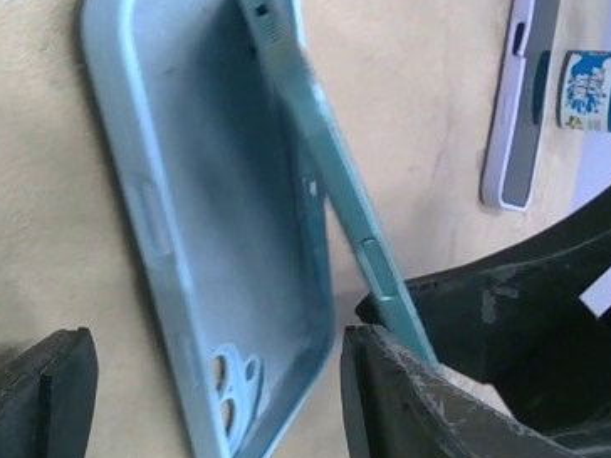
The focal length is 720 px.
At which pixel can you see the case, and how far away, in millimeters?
(207, 195), 187 millimeters

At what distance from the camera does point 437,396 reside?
10.2cm

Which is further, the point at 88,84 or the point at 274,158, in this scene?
the point at 274,158

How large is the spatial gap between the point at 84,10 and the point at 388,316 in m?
0.09

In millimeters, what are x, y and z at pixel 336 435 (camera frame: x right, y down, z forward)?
(12, 86, 304)

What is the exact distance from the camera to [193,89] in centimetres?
17.5

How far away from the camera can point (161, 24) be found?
16.1 cm

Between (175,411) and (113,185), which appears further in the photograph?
(175,411)

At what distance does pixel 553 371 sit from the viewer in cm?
28.1

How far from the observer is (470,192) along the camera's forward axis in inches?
16.34

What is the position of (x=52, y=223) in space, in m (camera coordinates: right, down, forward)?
(-0.053, -0.001, 0.148)

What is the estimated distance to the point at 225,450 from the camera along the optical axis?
0.654 ft

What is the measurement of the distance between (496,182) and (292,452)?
0.735 feet

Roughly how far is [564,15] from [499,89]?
178 mm

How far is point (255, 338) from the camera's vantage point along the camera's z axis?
0.22 meters

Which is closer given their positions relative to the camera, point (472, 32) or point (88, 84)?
point (88, 84)

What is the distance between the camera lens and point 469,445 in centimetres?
8.5

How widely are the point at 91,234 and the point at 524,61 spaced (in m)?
0.33
